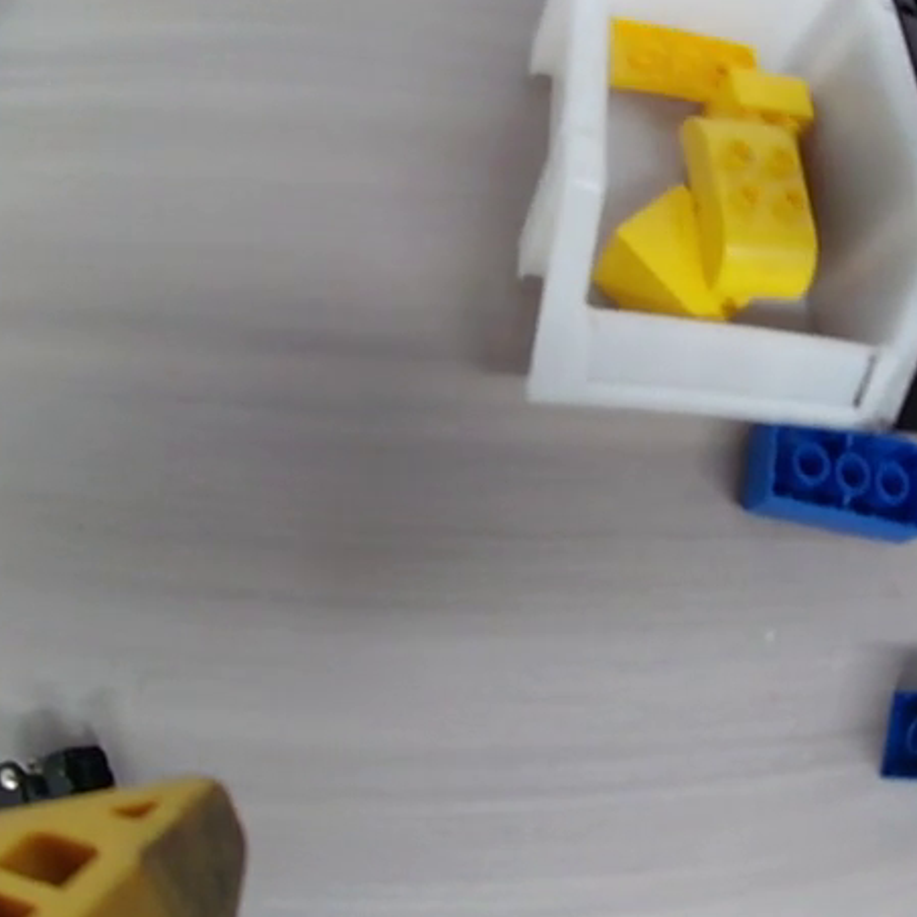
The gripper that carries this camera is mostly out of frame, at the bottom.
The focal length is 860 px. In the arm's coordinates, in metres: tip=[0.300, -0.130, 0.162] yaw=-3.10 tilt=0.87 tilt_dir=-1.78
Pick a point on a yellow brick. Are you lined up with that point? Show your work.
Yellow brick: pixel (759, 242)
Spot straight below the gripper: (443, 782)
Error right in the picture ≈ 0.081 m
Error up in the picture ≈ 0.157 m
Picture right, in the arm's axes = (cos(yaw), sin(yaw)) = (cos(-3.10), sin(-3.10)) = (-0.999, -0.042)
Picture up, in the arm's axes = (-sin(yaw), cos(yaw)) = (0.042, -0.999)
Move = error right * picture right + error up * picture up = 0.081 * (-0.999, -0.042) + 0.157 * (0.042, -0.999) = (-0.074, -0.160) m
Goal = tip + move = (0.300, -0.130) + (-0.074, -0.160) = (0.226, -0.290) m
Length of the move = sqrt((-0.074)^2 + (-0.160)^2) = 0.176 m
Lined up (within 0.02 m)? 0.176 >= 0.02, so no
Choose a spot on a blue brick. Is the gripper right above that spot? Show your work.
Blue brick: pixel (820, 477)
Spot straight below the gripper: (443, 782)
Error right in the picture ≈ 0.113 m
Error up in the picture ≈ 0.094 m
Picture right, in the arm's axes = (cos(yaw), sin(yaw)) = (cos(-3.10), sin(-3.10)) = (-0.999, -0.042)
Picture up, in the arm's axes = (-sin(yaw), cos(yaw)) = (0.042, -0.999)
Move = error right * picture right + error up * picture up = 0.113 * (-0.999, -0.042) + 0.094 * (0.042, -0.999) = (-0.109, -0.099) m
Goal = tip + move = (0.300, -0.130) + (-0.109, -0.099) = (0.191, -0.229) m
Length of the move = sqrt((-0.109)^2 + (-0.099)^2) = 0.147 m
Lined up (within 0.02 m)? 0.147 >= 0.02, so no
